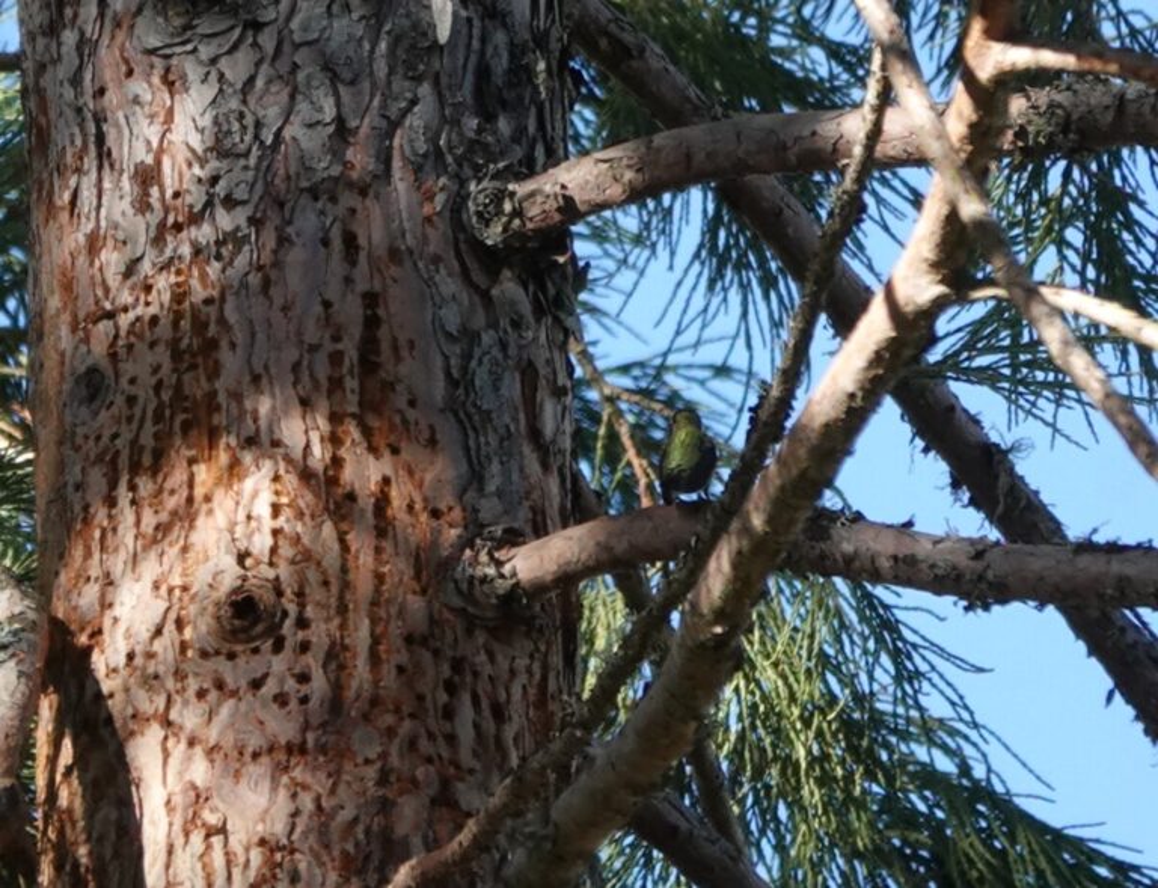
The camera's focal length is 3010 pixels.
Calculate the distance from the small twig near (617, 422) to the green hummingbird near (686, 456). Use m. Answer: 0.254 meters
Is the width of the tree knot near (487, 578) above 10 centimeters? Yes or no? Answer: no
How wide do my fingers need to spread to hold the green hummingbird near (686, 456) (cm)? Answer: 4.2 centimeters
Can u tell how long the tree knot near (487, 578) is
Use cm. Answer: 7.1 centimeters
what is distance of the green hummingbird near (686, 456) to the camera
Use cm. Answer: 243.2 centimeters
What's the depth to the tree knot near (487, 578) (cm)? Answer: 215.4 centimeters
